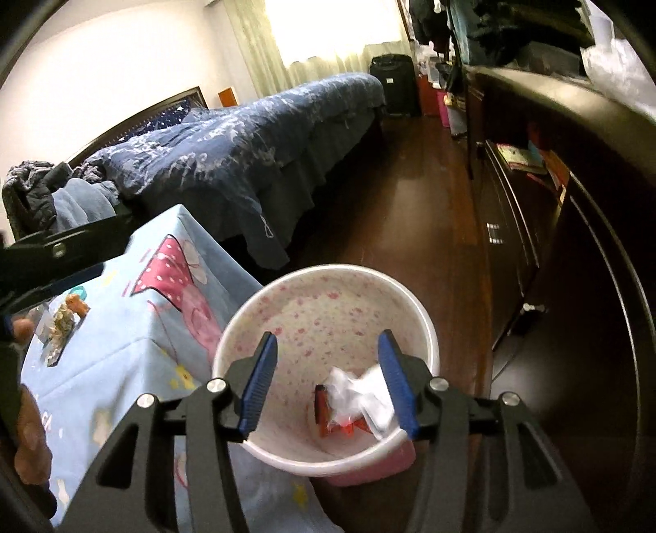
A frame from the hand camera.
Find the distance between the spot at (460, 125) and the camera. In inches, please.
58.4 in

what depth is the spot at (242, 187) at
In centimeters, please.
55.9 cm

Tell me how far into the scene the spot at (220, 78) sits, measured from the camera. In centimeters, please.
239.9 cm

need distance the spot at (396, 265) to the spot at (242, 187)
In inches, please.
21.7 in

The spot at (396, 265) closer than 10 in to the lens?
No

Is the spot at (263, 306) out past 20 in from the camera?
No

